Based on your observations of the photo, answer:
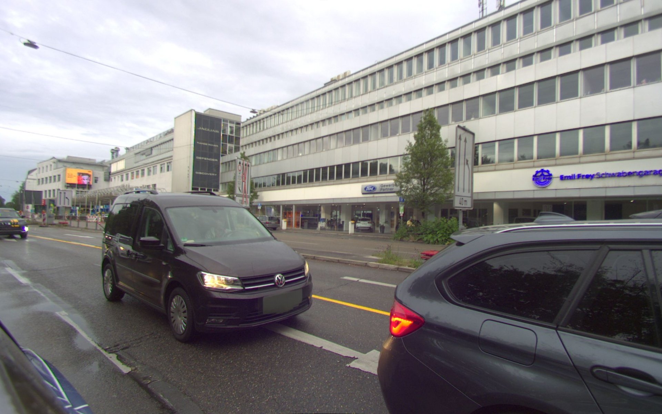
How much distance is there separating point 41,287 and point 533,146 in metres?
31.3

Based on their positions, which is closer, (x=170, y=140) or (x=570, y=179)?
(x=570, y=179)

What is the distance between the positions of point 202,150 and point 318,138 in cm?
2839

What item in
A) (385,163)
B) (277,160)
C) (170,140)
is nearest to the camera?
(385,163)

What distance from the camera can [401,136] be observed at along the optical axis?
30.9m

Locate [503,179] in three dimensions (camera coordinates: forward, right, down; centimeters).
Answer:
(2393, 1236, -174)

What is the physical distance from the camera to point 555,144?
2425 cm

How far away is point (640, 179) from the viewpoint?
18.5m

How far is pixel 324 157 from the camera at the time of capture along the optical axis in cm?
3921

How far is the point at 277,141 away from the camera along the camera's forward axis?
181ft

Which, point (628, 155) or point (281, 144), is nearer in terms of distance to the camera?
point (628, 155)

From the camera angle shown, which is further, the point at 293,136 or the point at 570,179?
the point at 293,136

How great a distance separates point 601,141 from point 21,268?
30548mm

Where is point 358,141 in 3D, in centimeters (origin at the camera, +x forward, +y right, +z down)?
(4058, 382, -737)

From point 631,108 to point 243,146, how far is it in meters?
55.2

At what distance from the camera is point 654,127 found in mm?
21482

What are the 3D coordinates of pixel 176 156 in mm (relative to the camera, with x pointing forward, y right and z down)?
(62663, -27244, -8680)

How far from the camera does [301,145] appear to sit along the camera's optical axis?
4461 cm

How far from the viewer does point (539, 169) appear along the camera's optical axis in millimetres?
22272

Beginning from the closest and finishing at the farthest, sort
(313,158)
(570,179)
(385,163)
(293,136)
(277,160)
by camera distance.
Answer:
(570,179)
(385,163)
(313,158)
(293,136)
(277,160)

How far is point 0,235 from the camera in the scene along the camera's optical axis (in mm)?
18198

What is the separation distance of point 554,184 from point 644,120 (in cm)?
589

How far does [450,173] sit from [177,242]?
24.2 meters
